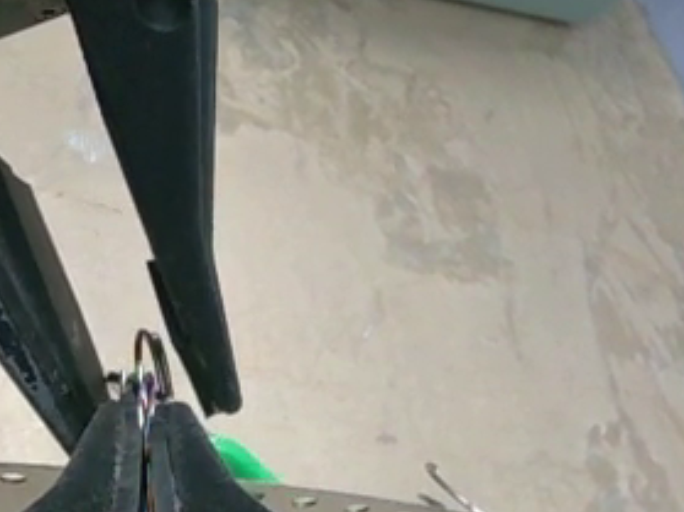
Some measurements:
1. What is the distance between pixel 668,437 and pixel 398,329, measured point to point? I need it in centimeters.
About 16.2 centimeters.
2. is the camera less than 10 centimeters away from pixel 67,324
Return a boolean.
False
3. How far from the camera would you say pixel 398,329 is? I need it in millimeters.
About 533 millimeters.
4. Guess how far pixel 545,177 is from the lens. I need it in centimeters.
About 65.2 centimeters.
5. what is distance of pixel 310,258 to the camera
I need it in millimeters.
About 527 millimeters.
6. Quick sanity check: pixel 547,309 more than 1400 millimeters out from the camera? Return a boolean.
False
